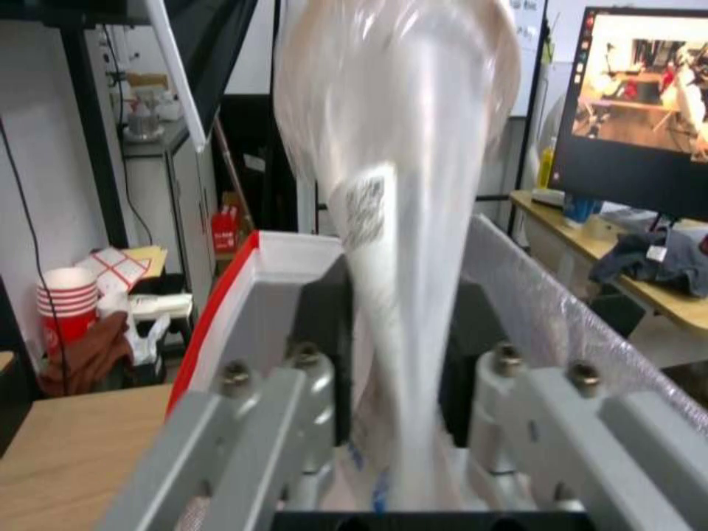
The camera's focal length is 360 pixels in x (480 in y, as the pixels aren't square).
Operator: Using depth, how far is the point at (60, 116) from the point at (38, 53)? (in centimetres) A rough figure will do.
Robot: Around 11 cm, point to point.
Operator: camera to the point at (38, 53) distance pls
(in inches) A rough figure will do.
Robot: Somewhere near 32 in.
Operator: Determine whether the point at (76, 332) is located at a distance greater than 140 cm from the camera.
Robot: no
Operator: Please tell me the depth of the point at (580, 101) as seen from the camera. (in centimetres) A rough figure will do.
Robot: It's roughly 101 cm from the lens.
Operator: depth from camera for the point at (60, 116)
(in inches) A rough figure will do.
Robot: Close to 35 in.
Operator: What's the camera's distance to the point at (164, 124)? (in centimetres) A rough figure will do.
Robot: Around 170 cm.
